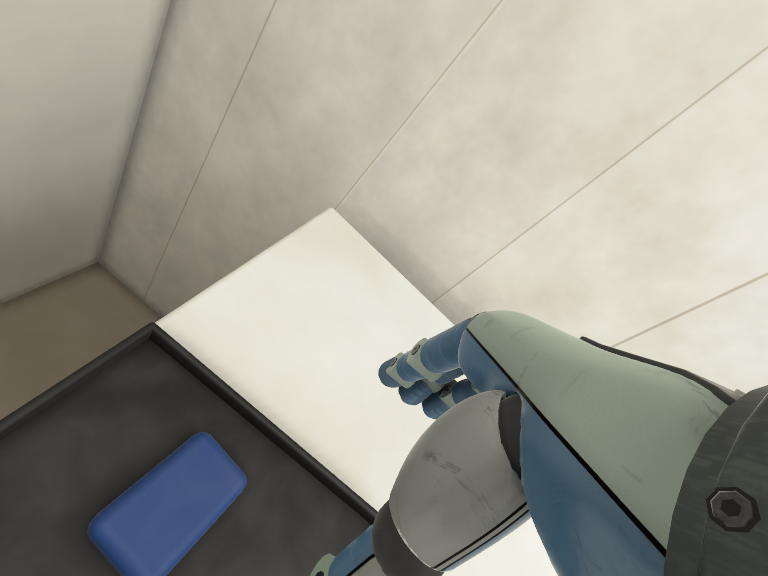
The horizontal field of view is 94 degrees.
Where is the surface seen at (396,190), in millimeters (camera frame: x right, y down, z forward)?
(25, -194, 712)

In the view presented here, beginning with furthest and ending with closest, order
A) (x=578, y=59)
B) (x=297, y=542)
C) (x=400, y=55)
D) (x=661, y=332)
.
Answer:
(x=661, y=332) → (x=400, y=55) → (x=578, y=59) → (x=297, y=542)

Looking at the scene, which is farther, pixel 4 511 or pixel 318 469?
pixel 318 469

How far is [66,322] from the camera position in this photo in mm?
1003

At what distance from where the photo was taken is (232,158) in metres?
0.800

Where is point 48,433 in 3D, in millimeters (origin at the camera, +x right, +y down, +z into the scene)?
(-233, 101, 249)

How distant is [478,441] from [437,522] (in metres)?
0.019

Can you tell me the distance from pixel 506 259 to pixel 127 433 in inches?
25.13

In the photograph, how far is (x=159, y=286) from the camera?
1.106 m

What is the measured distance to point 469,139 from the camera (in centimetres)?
62.5

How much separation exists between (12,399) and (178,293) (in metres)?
0.430

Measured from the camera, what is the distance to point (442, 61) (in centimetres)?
58.3

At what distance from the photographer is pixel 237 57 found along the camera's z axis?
2.255 ft

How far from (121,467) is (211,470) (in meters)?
0.062

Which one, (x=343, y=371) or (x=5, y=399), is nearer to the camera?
(x=343, y=371)

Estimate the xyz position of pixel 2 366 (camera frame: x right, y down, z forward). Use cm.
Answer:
(-92.6, 19.1, 87.0)

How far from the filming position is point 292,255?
54.5 cm

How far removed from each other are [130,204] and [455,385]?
1.115 m

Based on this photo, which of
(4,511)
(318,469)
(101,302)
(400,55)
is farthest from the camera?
(101,302)

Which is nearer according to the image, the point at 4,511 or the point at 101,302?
the point at 4,511

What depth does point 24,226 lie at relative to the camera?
31.74 inches

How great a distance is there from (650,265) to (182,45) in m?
0.977

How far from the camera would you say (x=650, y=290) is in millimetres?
648
